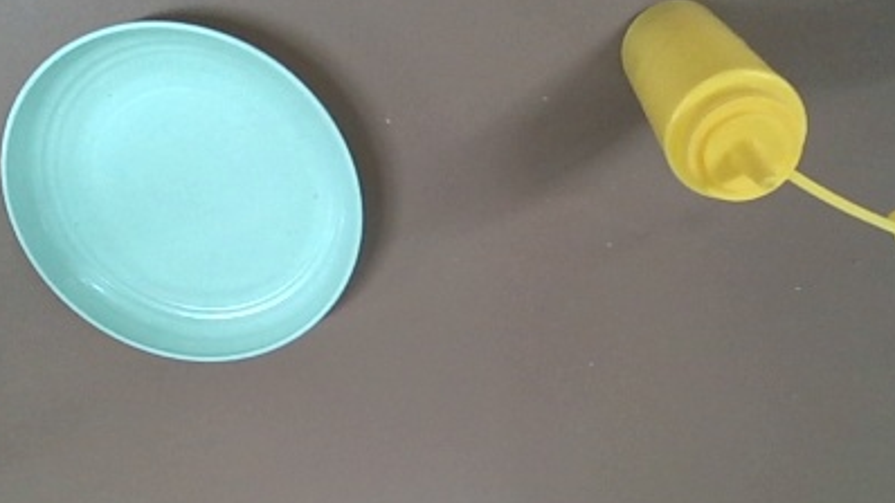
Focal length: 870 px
Operator: Which side edge of the image is the yellow squeeze bottle at (729, 120) close to, right or left?
1) left
2) right
Robot: 2
Operator: Drag the mint-green plate at (183, 194) horizontally toward the nearest side edge of the frame. Which of its sides is at the back, left or right?
1) right
2) left
Robot: 1
